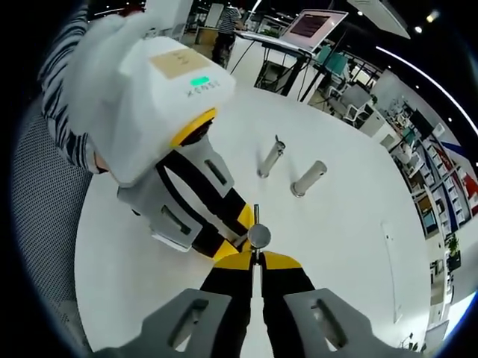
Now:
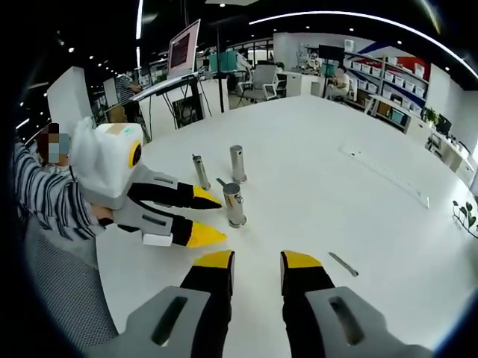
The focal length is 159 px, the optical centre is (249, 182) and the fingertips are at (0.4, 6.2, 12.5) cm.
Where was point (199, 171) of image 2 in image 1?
[274, 161]
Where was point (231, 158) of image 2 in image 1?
[308, 170]
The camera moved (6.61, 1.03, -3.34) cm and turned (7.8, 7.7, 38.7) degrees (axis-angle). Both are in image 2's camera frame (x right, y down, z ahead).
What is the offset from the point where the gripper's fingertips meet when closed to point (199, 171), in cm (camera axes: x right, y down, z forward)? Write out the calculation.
Same point in image 1: (274, 161)
Lens distortion: small
Corrected for the turn = (274, 161) rotated by (-7.8, -7.7, -38.7) degrees = (243, 177)
Shift in x = 243 - 199 = 44 px
Pixels from centre = 243 - 249 = -6 px
Depth = (focal length * move right - pixels from centre * move ahead) / shift = (159 * 6.61 - (-6) * (-3.34)) / 44 = (1050.99 - 20.04) / 44 = 1030.95 / 44 = 23.4 cm
Right of the camera ~ -7.5 cm
Down from the camera ~ -1.7 cm
Offset = (right, down, depth) - fingertips = (-7.5, -1.7, 23.4) - (0.4, 6.2, 12.5) = (-7.9, -7.9, 10.9) cm
Would the fingertips close on that exact spot? no
